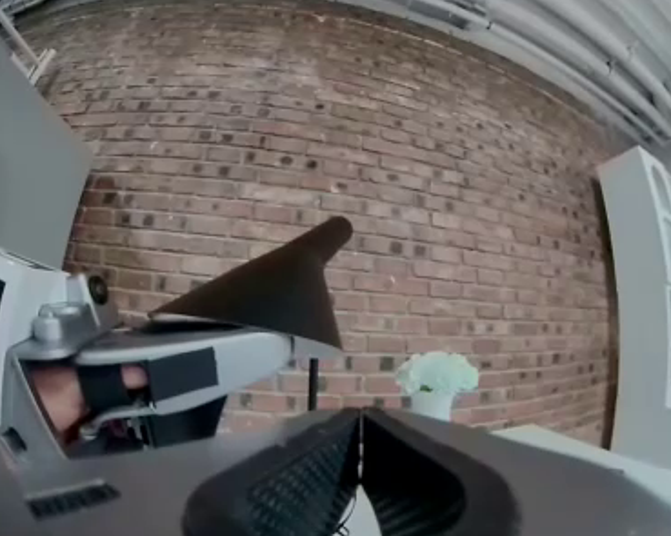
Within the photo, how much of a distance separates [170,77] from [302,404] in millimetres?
1187

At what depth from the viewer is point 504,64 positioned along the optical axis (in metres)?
1.127

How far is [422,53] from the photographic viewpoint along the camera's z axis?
1021mm

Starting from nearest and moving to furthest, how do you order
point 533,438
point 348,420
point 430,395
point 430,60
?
point 348,420
point 430,395
point 533,438
point 430,60

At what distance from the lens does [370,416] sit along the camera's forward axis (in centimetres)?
9.9

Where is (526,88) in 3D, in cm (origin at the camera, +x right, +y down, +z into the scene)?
(100.5, -98.6, 111.6)

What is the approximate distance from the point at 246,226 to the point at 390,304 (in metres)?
0.473

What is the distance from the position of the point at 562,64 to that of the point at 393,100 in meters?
1.213

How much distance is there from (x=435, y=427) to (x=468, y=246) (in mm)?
896

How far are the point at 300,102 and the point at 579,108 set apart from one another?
1.736 m

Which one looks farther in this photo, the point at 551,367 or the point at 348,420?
the point at 551,367

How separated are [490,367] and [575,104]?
174.0 centimetres

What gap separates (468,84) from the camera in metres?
1.027

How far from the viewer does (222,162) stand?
79.3 cm

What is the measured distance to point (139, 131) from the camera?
0.773m

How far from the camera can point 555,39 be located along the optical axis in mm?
908

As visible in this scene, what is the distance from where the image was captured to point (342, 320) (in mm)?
766

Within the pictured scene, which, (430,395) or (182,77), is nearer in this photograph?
(430,395)

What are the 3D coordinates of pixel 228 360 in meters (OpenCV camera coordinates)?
(-0.054, 0.046, 0.130)

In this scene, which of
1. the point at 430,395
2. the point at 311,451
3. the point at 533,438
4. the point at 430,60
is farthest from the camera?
the point at 430,60

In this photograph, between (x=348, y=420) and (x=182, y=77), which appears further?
(x=182, y=77)

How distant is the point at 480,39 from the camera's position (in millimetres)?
1112

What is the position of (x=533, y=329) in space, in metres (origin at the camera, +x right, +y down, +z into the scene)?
(0.731, 0.234, 0.856)
